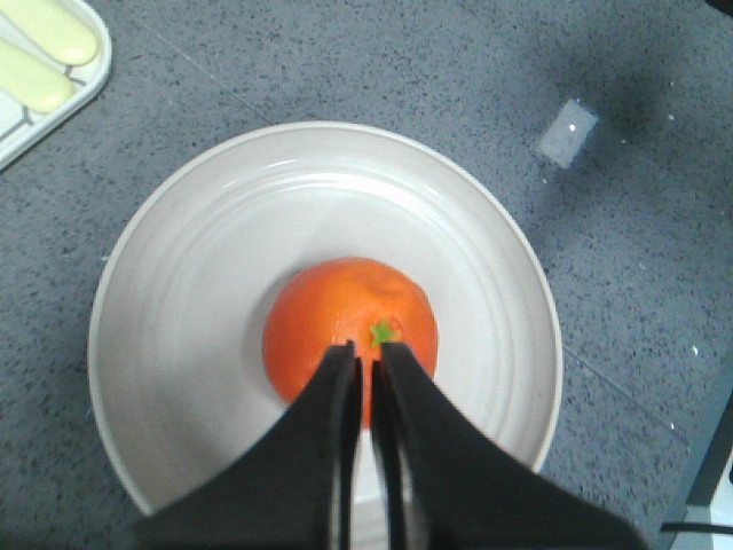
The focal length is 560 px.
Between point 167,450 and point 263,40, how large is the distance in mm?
208

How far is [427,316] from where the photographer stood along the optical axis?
0.721 ft

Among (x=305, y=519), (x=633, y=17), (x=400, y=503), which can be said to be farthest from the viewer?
(x=633, y=17)

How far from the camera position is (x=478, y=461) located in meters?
0.074

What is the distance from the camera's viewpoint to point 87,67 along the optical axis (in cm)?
26.5

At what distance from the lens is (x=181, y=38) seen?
29.0 centimetres

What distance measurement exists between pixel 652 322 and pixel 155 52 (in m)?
0.298

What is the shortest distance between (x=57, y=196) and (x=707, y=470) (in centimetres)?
34.2

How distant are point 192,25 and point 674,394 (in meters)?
0.317

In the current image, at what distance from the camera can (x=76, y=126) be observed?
262mm

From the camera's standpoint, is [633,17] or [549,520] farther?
[633,17]

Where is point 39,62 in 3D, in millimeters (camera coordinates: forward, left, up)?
(258, 149, 85)

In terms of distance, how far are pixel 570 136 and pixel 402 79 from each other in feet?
0.350

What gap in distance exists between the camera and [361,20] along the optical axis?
1.060 ft

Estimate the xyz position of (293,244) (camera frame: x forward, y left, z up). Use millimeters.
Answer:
(273, 36, 2)

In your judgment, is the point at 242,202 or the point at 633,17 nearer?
the point at 242,202

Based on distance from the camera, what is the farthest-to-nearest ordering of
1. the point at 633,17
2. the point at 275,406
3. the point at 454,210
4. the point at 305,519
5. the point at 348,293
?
the point at 633,17
the point at 454,210
the point at 275,406
the point at 348,293
the point at 305,519

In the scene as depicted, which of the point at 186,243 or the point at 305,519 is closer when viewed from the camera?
the point at 305,519

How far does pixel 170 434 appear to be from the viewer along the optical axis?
0.232 m

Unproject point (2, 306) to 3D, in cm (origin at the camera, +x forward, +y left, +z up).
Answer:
(23.2, 14.9, -2.3)

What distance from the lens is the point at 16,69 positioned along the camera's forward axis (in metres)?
0.255

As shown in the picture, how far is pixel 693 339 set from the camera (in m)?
0.312

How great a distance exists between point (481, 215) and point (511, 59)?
12.0 cm
